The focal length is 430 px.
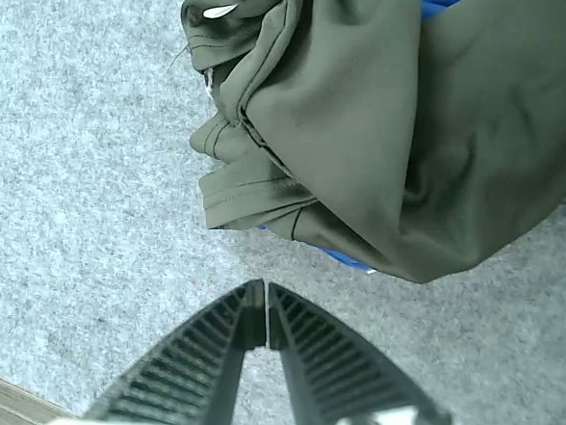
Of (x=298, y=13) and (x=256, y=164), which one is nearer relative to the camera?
(x=298, y=13)

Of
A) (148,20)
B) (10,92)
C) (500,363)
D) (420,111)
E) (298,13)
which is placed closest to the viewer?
(298,13)

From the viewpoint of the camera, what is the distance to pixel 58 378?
325 mm

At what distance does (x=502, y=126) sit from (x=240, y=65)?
0.389ft

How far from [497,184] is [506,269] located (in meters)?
0.08

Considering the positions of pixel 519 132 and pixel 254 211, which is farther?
pixel 254 211

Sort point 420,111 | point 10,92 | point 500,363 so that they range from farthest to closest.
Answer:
point 10,92
point 500,363
point 420,111

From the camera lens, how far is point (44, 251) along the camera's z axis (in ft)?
1.06

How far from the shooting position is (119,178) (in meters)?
0.30

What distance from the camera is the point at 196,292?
295mm

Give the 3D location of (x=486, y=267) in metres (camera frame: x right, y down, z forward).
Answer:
(0.117, 0.031, 0.248)

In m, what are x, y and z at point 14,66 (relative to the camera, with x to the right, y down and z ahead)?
(-0.195, -0.106, 0.320)

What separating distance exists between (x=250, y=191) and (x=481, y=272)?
0.14m

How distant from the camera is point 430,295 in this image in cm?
25.6

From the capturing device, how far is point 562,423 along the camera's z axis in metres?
0.24

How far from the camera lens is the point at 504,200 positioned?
0.621ft

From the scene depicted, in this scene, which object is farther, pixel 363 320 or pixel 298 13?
pixel 363 320

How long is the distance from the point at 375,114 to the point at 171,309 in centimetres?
20.2

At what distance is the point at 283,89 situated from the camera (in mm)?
179

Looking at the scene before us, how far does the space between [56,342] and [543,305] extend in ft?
1.07

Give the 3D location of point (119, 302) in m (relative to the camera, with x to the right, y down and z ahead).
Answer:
(-0.116, 0.064, 0.310)

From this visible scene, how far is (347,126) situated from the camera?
0.565 feet

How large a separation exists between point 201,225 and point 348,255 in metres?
0.12
